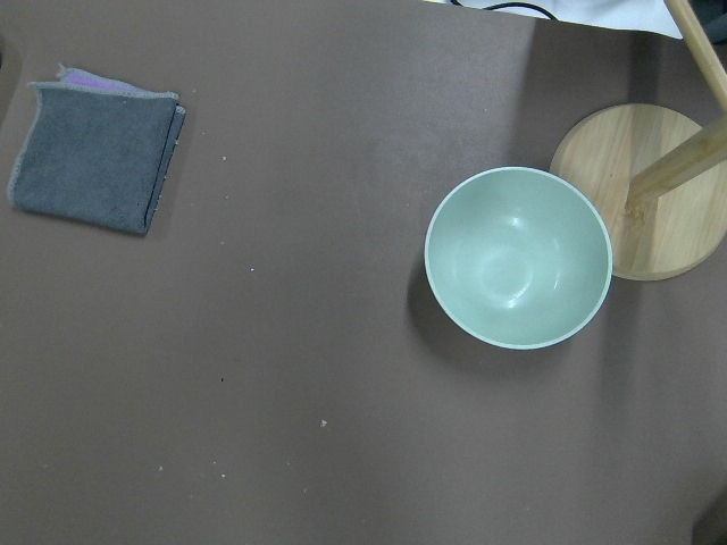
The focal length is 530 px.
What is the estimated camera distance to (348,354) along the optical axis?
42.4 cm

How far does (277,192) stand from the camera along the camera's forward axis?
449 mm

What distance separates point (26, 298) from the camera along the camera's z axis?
44.0 cm

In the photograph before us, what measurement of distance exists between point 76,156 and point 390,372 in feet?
1.063

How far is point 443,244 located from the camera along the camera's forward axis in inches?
15.81

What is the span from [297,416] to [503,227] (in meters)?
0.223

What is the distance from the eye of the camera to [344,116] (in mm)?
458

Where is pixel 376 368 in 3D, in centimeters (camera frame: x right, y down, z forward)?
(0.9, 7.8, 42.1)

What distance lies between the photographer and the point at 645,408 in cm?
41.0

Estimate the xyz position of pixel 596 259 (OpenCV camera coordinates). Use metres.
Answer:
(0.169, -0.008, 0.382)

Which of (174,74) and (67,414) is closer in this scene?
(67,414)

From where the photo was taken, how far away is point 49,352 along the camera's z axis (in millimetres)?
432

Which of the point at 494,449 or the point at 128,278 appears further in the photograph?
the point at 128,278

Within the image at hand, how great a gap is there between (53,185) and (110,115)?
3.03 inches

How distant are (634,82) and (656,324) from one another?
21.0 cm

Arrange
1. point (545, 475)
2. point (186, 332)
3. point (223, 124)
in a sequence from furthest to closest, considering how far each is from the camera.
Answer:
1. point (223, 124)
2. point (186, 332)
3. point (545, 475)

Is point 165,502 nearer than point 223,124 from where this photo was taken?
Yes

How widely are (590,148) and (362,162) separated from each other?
0.189 metres

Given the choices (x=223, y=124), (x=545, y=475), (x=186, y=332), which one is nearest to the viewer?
(x=545, y=475)

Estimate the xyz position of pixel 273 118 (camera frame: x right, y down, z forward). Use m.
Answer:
(-0.080, -0.133, 0.460)

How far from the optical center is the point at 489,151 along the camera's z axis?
0.449m

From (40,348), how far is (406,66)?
0.392 metres

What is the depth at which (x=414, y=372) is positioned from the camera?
1.378 feet
